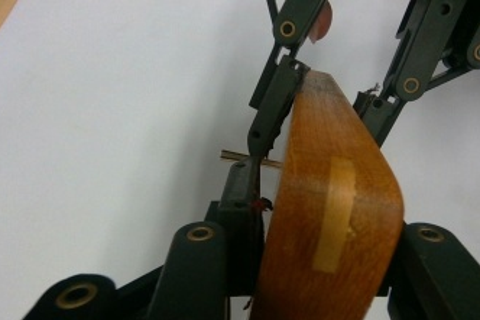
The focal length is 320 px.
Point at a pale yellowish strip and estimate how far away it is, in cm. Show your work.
Position in the image: (340, 191)
Edges: (325, 272), (346, 159)
Size in the image = sqrt((346 - 325)^2 + (272 - 159)^2) = 115 px
Physical size: about 2.3 cm
Distance = focal length * physical size / size in the image = 320 * 2.3 / 115 = 6.4 cm
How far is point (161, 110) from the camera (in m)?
0.288
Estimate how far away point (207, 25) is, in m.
0.321
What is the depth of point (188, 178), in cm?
26.5
